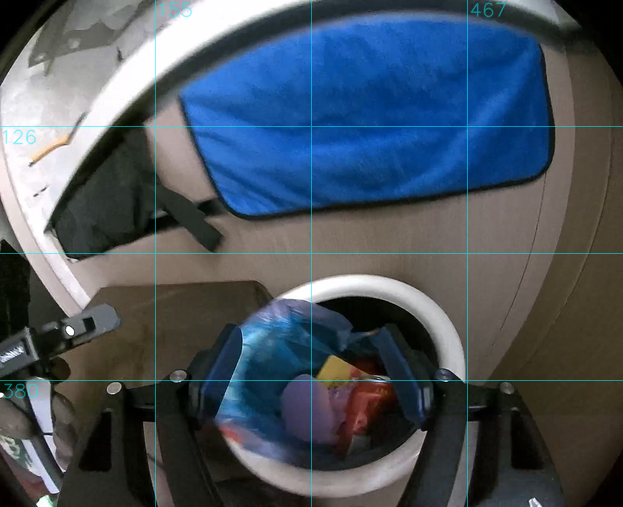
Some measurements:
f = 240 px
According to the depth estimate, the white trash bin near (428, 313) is 200 mm from the camera.
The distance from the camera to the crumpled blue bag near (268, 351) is 260 mm.
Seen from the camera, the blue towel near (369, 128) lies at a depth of 166 mm.
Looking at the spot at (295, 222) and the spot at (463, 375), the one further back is the spot at (295, 222).
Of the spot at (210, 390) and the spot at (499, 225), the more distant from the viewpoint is the spot at (499, 225).
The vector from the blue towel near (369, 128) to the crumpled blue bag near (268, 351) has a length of 247 mm.
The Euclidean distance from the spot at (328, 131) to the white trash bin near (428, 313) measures 182 mm.
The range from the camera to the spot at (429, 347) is 192 mm.
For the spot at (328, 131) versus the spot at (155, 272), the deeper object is the spot at (155, 272).
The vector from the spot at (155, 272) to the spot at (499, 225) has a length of 535 mm.
